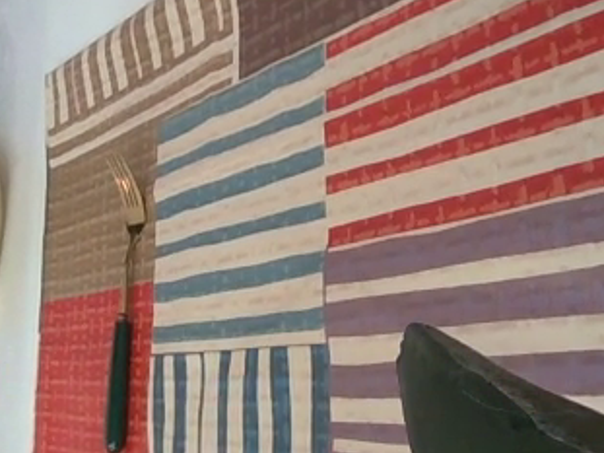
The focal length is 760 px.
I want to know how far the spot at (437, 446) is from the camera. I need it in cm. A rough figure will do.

about 13 cm

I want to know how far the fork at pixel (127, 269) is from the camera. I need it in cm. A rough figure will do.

about 49 cm

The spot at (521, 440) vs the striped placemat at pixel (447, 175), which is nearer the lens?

the spot at (521, 440)

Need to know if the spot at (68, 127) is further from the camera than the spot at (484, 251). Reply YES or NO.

YES

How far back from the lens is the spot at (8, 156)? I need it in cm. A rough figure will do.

about 68 cm

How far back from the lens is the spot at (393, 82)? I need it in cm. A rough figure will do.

about 35 cm

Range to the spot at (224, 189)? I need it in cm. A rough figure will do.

about 43 cm

